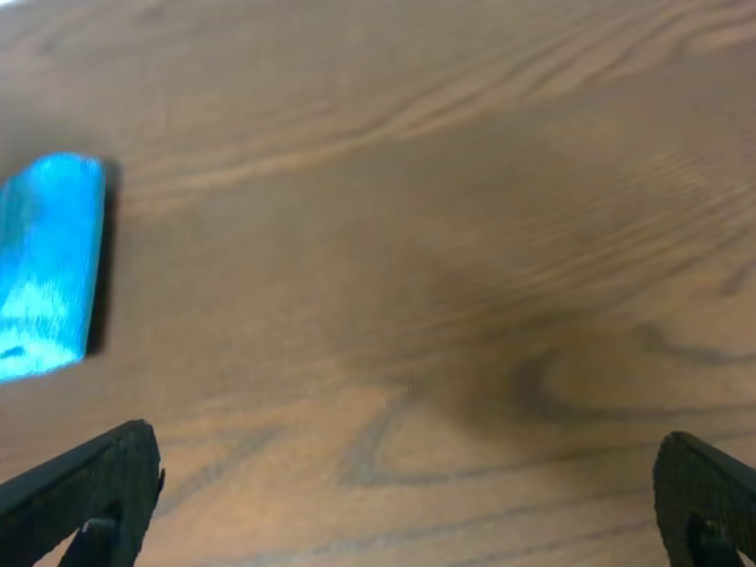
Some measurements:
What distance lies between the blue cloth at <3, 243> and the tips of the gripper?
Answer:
The blue cloth at <3, 243> is 36.7 centimetres away.
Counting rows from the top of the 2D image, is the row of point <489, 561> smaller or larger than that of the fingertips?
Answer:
The row number is larger for point <489, 561>.
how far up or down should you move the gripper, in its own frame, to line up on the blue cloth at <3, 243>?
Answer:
Go 4.6 centimetres down.
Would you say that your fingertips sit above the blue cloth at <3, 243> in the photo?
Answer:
No.
